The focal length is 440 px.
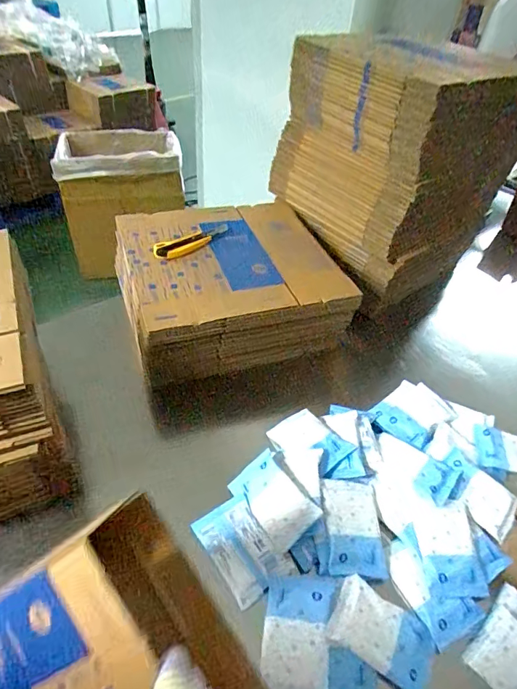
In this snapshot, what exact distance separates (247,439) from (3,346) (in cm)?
59.2

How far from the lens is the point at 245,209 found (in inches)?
42.84

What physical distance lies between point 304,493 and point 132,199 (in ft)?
7.235

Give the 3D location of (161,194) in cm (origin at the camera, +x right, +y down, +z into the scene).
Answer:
(-51.8, -80.1, 237.7)

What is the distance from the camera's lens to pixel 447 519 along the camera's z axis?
677 mm

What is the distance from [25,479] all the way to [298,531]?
397mm

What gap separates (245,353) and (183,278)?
19.5cm

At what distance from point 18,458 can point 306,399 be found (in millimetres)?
604

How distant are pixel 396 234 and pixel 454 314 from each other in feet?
1.766

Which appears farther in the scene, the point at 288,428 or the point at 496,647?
the point at 288,428

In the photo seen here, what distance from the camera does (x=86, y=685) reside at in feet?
1.200

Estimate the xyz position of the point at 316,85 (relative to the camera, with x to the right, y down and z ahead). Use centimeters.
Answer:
(13.1, -59.1, 101.3)

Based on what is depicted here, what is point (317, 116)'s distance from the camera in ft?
3.382

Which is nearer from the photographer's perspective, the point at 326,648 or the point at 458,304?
the point at 326,648

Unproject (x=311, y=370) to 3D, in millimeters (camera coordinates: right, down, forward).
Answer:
(115, 57, 976)

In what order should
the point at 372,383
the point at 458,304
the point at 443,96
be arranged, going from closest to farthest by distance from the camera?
1. the point at 443,96
2. the point at 372,383
3. the point at 458,304

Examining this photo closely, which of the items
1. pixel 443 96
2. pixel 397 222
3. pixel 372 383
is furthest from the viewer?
pixel 372 383

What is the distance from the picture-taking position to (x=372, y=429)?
0.788 m

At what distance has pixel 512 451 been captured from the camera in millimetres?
802

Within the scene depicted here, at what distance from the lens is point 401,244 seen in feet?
3.150

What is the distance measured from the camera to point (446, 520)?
676 millimetres

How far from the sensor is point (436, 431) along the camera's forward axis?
80.7cm

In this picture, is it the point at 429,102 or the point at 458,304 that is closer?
the point at 429,102
